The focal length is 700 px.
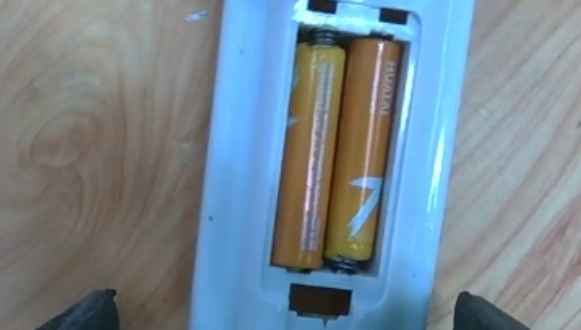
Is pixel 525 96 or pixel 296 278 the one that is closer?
pixel 296 278

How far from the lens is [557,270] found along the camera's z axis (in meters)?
0.16

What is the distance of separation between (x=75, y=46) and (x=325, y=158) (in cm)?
5.8

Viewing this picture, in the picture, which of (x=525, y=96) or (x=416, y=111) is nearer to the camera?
(x=416, y=111)

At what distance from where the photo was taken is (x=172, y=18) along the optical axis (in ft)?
0.49

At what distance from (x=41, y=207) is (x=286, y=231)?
0.05 m

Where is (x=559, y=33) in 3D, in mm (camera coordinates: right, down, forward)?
(60, -29, 158)

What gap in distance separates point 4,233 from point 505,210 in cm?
11.0

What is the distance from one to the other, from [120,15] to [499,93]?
0.273ft

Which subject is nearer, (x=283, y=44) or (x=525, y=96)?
(x=283, y=44)

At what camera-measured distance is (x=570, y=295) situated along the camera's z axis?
162mm

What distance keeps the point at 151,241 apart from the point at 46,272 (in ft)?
0.08

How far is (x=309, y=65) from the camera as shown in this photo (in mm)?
134

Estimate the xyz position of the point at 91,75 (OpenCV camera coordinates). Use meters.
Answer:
(-0.041, -0.018, 0.148)

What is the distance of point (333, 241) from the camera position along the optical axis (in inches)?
5.37

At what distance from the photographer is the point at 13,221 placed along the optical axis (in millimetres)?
148

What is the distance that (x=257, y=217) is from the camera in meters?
0.14

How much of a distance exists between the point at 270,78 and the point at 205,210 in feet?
0.10

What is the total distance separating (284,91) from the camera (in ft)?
0.44

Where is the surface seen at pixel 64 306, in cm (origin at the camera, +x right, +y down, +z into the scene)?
(-4.9, 3.1, 15.0)

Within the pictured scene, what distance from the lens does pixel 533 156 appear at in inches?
6.26
